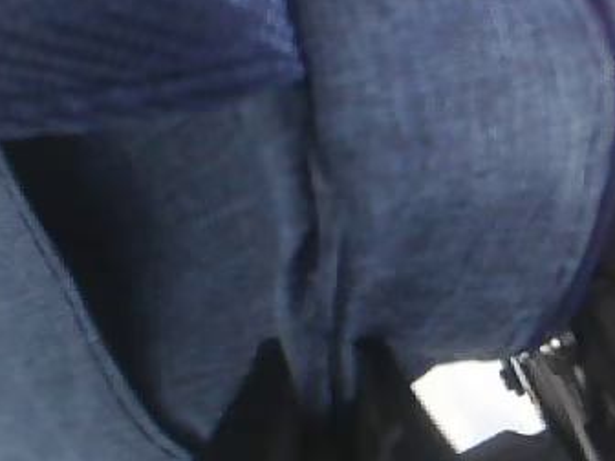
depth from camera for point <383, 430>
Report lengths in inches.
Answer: 3.6
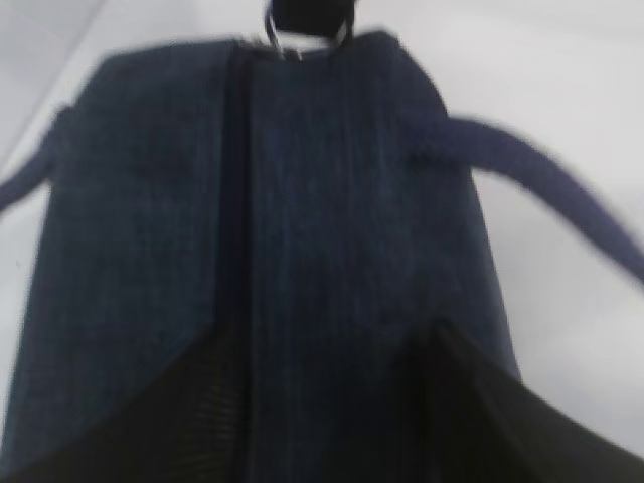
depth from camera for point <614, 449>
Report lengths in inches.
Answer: 2.7
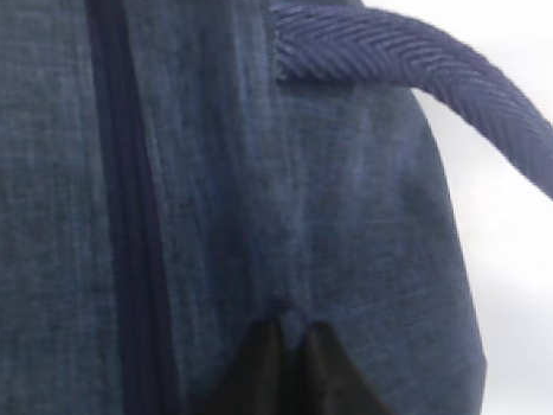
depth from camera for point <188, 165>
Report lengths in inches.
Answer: 4.7
